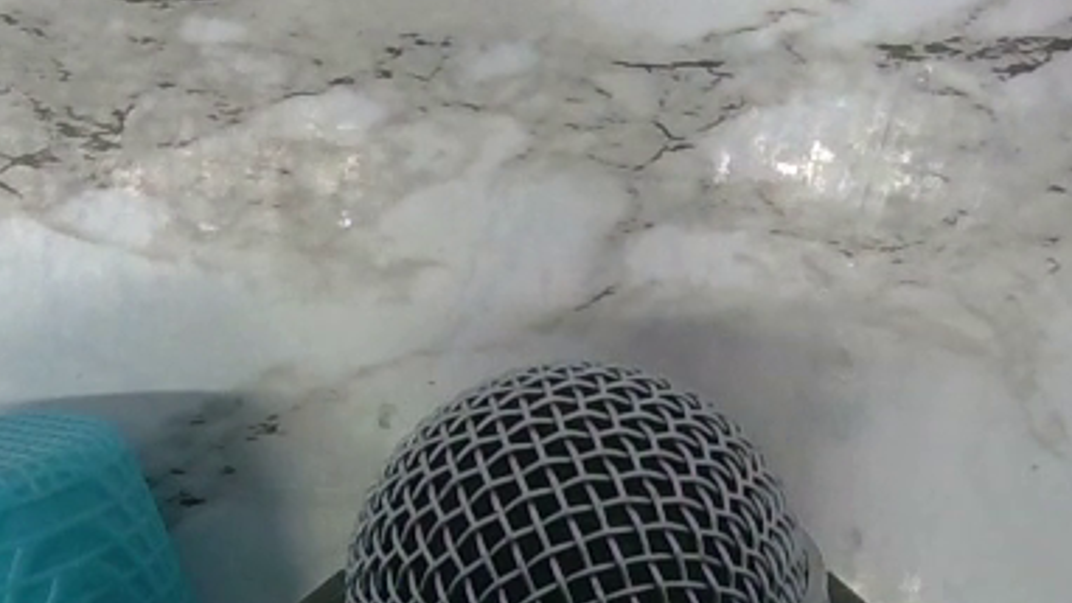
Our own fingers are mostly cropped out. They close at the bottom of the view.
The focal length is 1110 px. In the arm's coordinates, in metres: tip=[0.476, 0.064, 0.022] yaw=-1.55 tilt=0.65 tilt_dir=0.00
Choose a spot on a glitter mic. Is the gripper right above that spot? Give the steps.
Glitter mic: at (587, 584)
Where the gripper would land: (591, 594)
Gap right in the picture ≈ 0.000 m
Gap up in the picture ≈ 0.018 m
Picture right, in the arm's axes = (cos(yaw), sin(yaw)) = (cos(-1.55), sin(-1.55)) = (0.021, -1.000)
Picture up, in the arm's axes = (-sin(yaw), cos(yaw)) = (1.000, 0.021)
Move = gap right × picture right + gap up × picture up = 0.000 × (0.021, -1.000) + 0.018 × (1.000, 0.021) = (0.018, 0.000) m
Goal = tip + move = (0.476, 0.064) + (0.018, 0.000) = (0.494, 0.064) m
Distance to move = √(0.018² + 0.000²) = 0.018 m
Lined up (within 0.02 m)? 0.018 < 0.02, so yes
